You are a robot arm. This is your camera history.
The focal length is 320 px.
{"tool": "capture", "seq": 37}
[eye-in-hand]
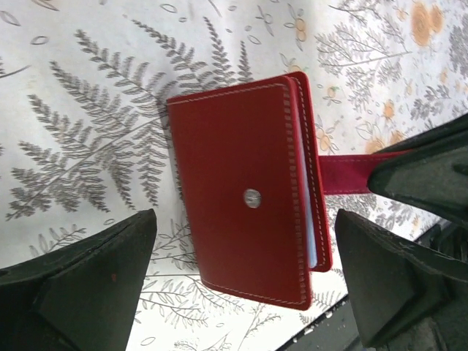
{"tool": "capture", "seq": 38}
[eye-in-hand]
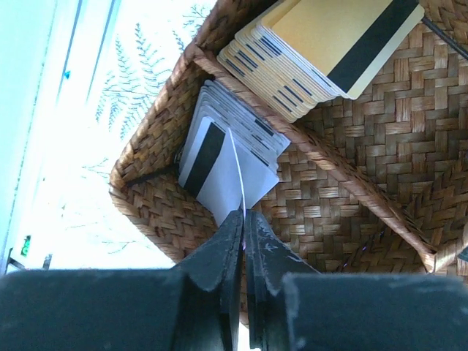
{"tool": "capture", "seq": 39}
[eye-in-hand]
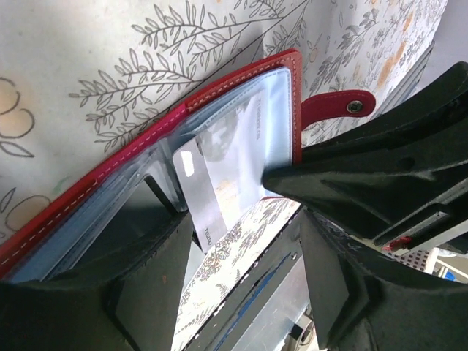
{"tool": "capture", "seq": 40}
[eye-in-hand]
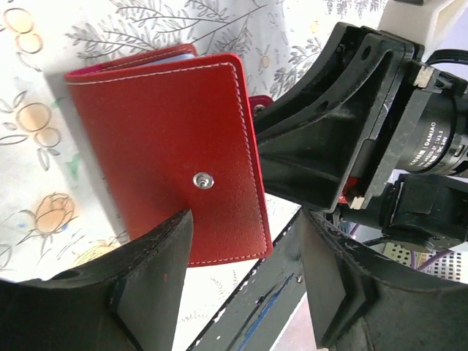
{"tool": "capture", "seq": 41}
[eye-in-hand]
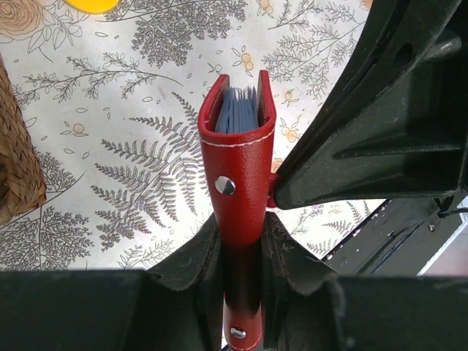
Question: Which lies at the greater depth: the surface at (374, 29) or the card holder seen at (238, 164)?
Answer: The more distant is the surface at (374, 29).

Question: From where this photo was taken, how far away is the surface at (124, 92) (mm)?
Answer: Looks like 263 millimeters.

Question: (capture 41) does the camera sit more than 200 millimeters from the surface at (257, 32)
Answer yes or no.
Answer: yes

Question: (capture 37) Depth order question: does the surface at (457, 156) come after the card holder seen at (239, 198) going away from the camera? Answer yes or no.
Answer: no

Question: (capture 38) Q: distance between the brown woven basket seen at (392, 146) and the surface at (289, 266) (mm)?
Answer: My estimate is 155 millimeters.

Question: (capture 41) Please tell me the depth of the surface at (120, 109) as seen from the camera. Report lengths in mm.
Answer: Roughly 262 millimeters.

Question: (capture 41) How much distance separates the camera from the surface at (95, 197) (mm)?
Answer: Around 257 millimeters.

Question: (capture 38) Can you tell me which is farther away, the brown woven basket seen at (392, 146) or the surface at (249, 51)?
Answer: The brown woven basket seen at (392, 146), it's more distant.

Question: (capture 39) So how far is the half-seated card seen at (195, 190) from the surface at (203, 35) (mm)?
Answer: That's roughly 64 millimeters.

